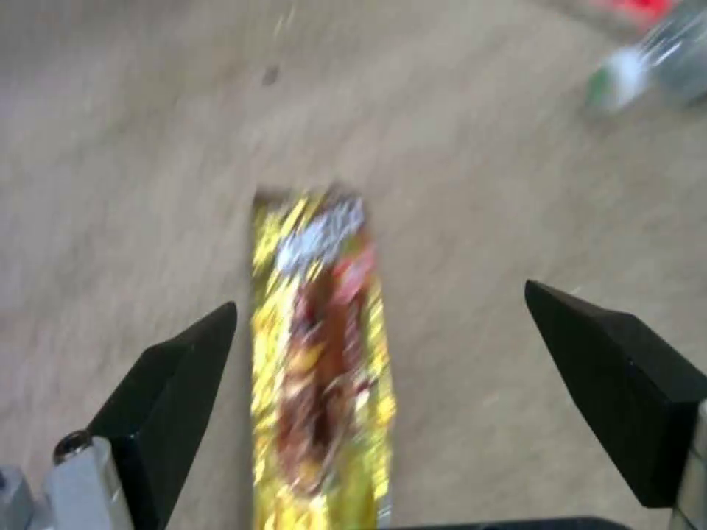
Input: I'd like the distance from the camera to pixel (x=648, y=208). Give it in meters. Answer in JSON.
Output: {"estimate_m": 0.264}
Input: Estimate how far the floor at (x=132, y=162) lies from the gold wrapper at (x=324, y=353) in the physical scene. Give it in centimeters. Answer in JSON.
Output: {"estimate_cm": 17.5}
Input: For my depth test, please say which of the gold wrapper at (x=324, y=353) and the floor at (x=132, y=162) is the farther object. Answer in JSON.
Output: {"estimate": "floor"}
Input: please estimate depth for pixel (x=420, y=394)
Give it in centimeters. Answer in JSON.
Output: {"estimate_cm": 20.0}
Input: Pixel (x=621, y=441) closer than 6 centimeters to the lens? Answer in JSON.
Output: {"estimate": false}
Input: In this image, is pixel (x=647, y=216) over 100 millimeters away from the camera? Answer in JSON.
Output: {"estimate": true}
